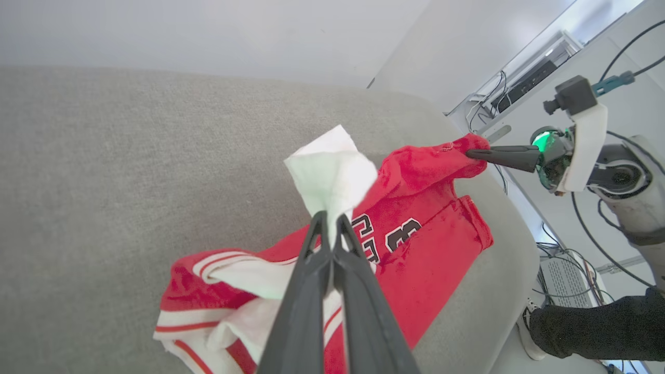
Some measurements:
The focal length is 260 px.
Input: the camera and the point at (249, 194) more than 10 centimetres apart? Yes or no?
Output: Yes.
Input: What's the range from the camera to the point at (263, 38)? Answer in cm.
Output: 46.2 centimetres.
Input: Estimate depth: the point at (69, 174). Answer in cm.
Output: 19.8 centimetres.
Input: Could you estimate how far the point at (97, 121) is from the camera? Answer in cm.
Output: 23.3 centimetres.
